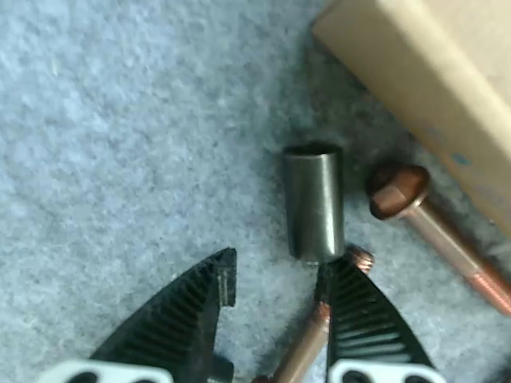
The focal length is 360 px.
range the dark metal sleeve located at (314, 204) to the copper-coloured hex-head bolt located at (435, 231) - 4 cm
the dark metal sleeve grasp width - 2 cm
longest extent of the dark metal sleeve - 4 cm
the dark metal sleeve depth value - 11 cm
